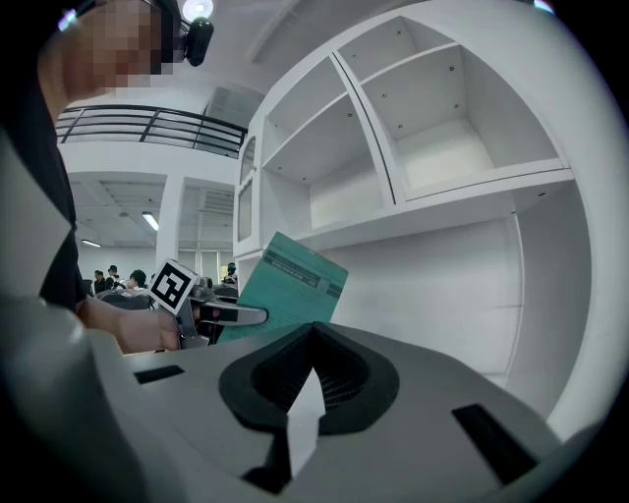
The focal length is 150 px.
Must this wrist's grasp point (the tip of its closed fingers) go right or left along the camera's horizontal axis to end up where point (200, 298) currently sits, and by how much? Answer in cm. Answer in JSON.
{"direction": "left", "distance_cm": 16.7}

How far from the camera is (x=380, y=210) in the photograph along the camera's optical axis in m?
0.22

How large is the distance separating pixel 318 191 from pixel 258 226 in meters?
0.32

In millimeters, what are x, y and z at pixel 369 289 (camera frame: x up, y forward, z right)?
(-145, 514, 202)

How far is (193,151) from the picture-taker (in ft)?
4.82

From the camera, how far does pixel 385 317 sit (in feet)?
1.51

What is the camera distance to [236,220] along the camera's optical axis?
2.207ft

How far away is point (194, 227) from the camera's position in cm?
310.1

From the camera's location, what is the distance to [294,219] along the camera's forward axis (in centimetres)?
60.3

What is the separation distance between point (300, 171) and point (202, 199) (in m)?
2.42

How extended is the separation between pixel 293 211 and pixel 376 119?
17.71 inches

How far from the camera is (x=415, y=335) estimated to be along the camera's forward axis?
380 mm

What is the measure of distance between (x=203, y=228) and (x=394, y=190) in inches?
168.87

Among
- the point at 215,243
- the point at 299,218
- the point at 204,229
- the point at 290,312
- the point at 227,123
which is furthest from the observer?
the point at 215,243

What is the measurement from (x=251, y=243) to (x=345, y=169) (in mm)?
466

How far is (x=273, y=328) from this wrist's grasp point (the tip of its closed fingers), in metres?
0.17

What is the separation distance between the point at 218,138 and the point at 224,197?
106.6 cm

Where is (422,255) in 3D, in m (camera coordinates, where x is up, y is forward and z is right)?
(-0.019, 0.387, 0.325)

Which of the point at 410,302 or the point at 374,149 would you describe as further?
the point at 410,302

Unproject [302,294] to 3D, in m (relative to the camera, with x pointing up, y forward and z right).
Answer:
(-0.082, 0.265, -0.021)

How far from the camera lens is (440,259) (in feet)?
1.14

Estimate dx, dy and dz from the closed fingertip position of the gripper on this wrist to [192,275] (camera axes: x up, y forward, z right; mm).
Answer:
(15, 73, -170)

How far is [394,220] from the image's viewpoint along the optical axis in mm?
234

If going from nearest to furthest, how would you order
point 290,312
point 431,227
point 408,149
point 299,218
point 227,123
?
1. point 290,312
2. point 431,227
3. point 408,149
4. point 299,218
5. point 227,123

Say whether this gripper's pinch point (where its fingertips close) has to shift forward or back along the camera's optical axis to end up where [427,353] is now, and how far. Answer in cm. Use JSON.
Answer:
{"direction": "back", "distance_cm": 5.2}

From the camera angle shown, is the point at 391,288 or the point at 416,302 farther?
the point at 391,288

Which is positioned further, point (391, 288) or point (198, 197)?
point (198, 197)
